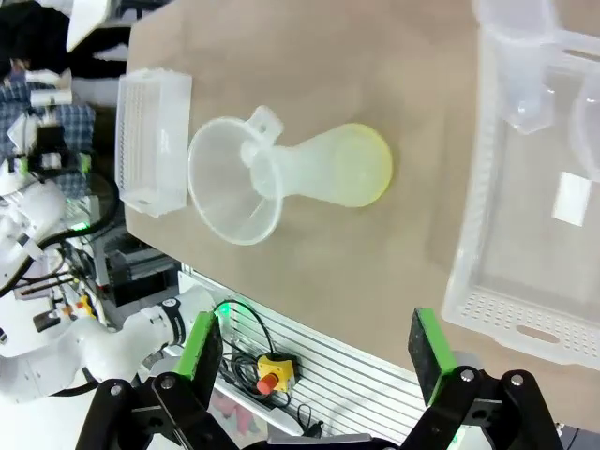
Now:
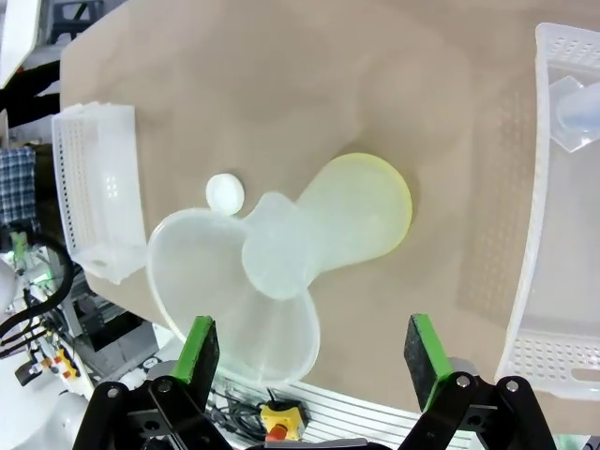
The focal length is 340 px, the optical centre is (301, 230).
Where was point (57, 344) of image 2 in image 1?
[82, 291]
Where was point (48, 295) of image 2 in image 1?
[83, 244]
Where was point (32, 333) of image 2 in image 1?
[58, 278]
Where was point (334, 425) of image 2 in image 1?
[323, 385]
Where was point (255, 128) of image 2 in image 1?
[284, 101]
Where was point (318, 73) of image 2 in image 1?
[335, 63]
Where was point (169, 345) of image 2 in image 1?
[189, 291]
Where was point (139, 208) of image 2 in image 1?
[184, 159]
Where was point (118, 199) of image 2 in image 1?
[169, 148]
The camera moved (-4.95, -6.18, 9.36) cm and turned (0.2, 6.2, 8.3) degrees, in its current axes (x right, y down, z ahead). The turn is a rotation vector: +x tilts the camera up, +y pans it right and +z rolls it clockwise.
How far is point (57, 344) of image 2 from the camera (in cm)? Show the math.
In image 1: (82, 291)
Lens distortion: too large to triangulate
Estimated depth ≈ 155.0 cm
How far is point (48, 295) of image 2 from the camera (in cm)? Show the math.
In image 1: (83, 244)
Lens distortion: too large to triangulate
Estimated depth ≈ 130.5 cm
